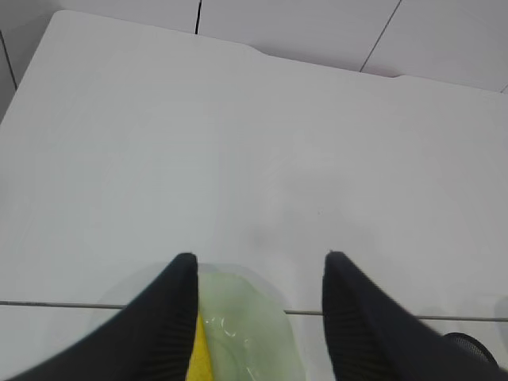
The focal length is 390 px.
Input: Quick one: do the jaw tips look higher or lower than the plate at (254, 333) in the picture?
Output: higher
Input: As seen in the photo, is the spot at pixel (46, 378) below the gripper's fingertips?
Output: yes
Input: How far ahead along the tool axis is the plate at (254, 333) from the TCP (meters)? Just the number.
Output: 0.281
